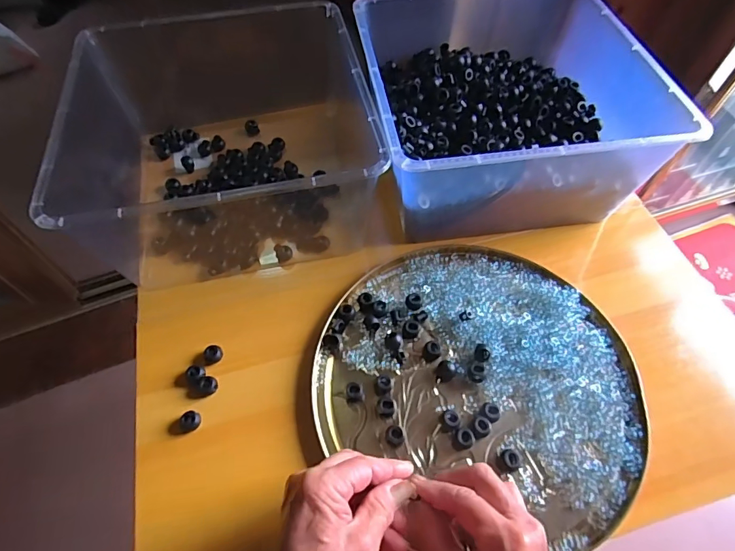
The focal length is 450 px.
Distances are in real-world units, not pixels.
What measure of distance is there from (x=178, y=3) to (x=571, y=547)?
2.48m

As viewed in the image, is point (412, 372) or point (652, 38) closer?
point (412, 372)

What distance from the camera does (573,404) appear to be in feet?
1.33

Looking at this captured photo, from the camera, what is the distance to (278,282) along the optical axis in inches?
19.29

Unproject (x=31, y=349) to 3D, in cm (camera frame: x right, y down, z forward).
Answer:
(-73.0, 16.0, 96.7)

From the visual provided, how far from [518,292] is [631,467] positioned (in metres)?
0.18

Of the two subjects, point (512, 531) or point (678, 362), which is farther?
point (678, 362)

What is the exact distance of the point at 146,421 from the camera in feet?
1.33

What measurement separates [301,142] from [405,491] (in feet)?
1.49

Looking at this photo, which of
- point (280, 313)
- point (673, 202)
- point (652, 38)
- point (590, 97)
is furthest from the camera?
point (673, 202)

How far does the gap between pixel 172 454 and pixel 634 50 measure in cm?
62.3

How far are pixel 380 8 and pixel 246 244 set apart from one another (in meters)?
0.34

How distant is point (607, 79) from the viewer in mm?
528

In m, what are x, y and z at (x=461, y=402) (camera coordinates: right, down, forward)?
(0.087, 0.117, 0.414)

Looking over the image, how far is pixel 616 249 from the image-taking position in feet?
1.84

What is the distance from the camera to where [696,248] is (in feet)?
3.77

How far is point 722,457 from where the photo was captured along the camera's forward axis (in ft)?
1.30

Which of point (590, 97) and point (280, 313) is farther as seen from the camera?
point (590, 97)

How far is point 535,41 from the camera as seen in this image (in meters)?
0.62

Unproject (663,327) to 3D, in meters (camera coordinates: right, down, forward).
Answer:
(0.298, 0.053, 0.452)

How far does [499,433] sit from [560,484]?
61 millimetres

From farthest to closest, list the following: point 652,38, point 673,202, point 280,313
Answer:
point 673,202 → point 652,38 → point 280,313

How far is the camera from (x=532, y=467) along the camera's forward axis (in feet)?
1.26
